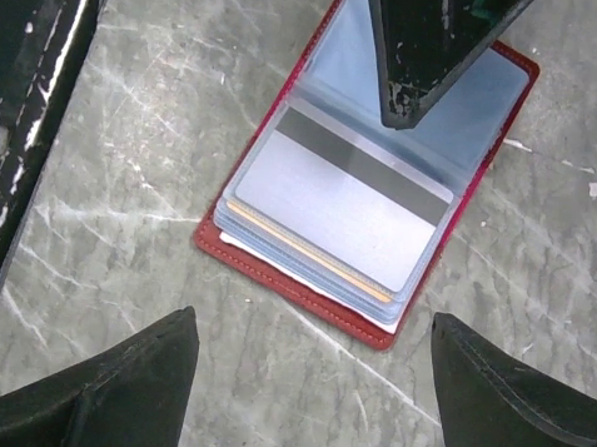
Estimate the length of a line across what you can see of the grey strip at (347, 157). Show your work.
Actual span ≈ 8.5 cm
Endpoints: (282, 118), (443, 215)
Span in the image = √((443 - 282)² + (215 - 118)²) = 188 px
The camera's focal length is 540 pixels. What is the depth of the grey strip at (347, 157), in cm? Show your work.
Distance from the camera = focal length · actual span / span in the image = 540 · 8.5 / 188 = 24.4 cm
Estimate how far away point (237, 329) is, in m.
0.252
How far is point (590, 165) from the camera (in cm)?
27.2
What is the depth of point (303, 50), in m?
0.263
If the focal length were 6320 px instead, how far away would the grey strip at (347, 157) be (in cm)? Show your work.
Distance from the camera = focal length · actual span / span in the image = 6320 · 8.5 / 188 = 285.7 cm
